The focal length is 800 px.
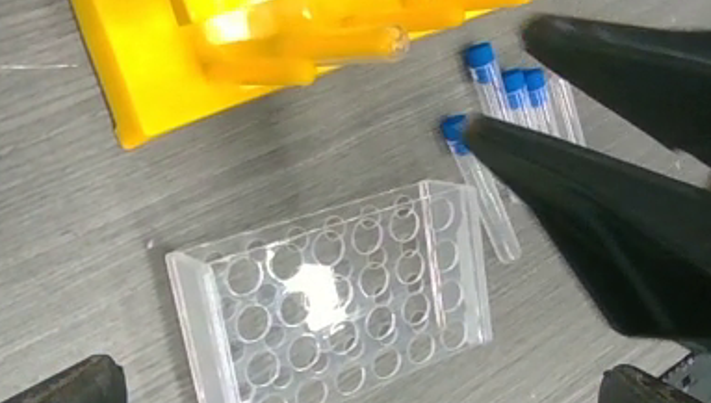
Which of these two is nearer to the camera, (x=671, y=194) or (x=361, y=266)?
(x=671, y=194)

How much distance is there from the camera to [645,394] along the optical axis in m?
0.122

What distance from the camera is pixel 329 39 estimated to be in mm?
290

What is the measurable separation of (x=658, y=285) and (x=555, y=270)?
23.4cm

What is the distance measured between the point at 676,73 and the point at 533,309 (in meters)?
0.244

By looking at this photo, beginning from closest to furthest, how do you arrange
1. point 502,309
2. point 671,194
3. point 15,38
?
point 671,194 → point 15,38 → point 502,309

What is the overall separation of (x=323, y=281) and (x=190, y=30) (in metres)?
0.109

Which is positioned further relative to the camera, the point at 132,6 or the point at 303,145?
the point at 303,145

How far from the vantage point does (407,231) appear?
0.352m

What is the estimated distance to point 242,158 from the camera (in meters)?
0.331

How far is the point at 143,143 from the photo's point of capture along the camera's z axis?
0.308 meters

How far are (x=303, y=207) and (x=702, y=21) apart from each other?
0.951 feet

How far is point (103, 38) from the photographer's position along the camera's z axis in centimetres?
28.4

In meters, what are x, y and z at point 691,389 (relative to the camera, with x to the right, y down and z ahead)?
(0.229, 0.127, 0.530)

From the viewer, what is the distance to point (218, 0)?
0.223 meters

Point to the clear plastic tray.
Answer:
(329,309)

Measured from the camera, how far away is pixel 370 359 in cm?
34.0

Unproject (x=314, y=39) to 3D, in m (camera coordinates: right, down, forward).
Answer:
(-0.015, -0.058, 0.298)
